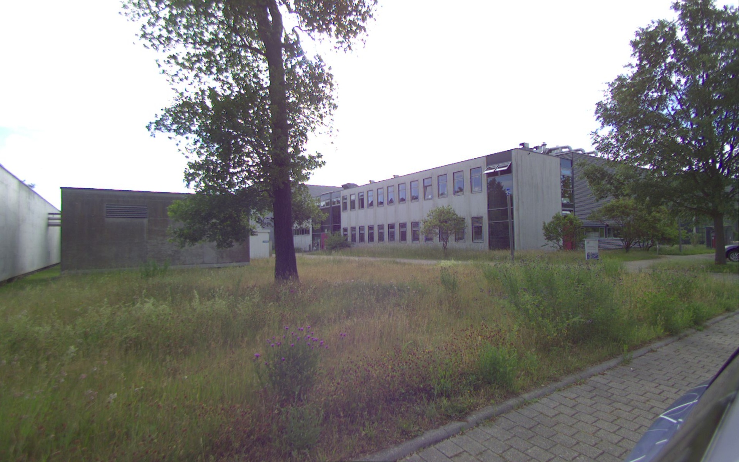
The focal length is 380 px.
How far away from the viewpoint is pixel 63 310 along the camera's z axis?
7641 millimetres

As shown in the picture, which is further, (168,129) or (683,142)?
(683,142)

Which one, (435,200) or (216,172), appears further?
(435,200)

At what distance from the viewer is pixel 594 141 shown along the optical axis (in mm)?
18982

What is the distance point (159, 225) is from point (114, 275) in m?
5.47

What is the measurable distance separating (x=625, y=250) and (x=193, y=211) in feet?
88.2

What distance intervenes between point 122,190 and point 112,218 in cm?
140

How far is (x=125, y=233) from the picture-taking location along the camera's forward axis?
18.7 meters

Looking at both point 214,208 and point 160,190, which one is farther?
point 160,190

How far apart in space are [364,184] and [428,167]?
11017 millimetres

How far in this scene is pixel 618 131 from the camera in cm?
1607

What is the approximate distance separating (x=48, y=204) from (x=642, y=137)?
37453mm

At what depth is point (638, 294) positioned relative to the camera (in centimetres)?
722

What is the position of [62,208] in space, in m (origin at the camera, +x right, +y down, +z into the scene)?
(-13.74, -0.78, 17.36)

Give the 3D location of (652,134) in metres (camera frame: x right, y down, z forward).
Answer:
(14.45, -4.44, 19.18)

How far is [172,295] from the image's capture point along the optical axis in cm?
884

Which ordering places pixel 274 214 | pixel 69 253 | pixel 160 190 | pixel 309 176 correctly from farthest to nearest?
pixel 160 190
pixel 69 253
pixel 309 176
pixel 274 214

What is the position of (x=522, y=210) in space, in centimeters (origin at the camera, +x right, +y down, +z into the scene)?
(1174, -114, 2847)

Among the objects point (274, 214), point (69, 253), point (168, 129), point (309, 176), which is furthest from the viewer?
point (69, 253)

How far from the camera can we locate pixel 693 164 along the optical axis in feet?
55.0

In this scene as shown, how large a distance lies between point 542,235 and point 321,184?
5069 cm

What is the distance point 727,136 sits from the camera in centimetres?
1542

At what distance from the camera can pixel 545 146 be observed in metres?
35.7
